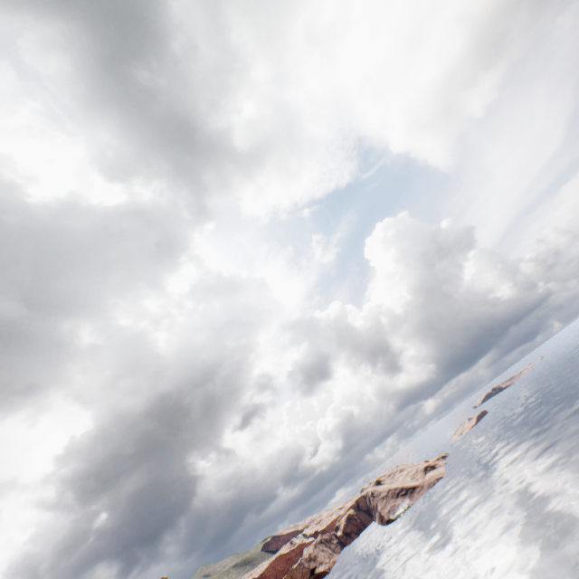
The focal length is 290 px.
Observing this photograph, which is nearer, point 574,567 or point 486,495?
point 574,567

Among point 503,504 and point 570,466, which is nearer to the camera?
point 570,466

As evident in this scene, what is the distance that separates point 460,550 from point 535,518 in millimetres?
15433

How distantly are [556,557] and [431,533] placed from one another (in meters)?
42.0

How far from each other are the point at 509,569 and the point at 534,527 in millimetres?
8482

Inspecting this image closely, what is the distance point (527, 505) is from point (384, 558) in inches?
1722

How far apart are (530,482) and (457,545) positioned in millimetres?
19018

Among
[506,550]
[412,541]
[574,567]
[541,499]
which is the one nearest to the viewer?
[574,567]

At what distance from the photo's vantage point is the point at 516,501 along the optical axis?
54219mm

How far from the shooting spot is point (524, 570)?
121ft

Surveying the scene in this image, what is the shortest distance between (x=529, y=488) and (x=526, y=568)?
2372 centimetres

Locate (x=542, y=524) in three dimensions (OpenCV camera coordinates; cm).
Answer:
(3737, 3469, 4278)

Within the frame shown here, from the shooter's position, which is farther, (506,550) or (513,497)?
(513,497)

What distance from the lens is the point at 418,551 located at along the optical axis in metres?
64.5

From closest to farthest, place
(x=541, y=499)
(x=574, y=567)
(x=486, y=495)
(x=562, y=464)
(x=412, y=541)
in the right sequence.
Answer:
1. (x=574, y=567)
2. (x=541, y=499)
3. (x=562, y=464)
4. (x=486, y=495)
5. (x=412, y=541)

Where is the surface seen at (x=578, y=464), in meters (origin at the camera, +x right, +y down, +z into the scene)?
(50.58, 30.63, 50.66)

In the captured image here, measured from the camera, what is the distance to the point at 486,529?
52531 millimetres

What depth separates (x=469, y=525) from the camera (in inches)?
2320

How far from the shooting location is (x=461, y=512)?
67.1m

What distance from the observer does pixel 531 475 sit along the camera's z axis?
5944 centimetres

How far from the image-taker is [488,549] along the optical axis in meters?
46.5

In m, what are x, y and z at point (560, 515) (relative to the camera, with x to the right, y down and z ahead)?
(39.08, 32.55, 41.75)

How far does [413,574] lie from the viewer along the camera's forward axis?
56.6 m
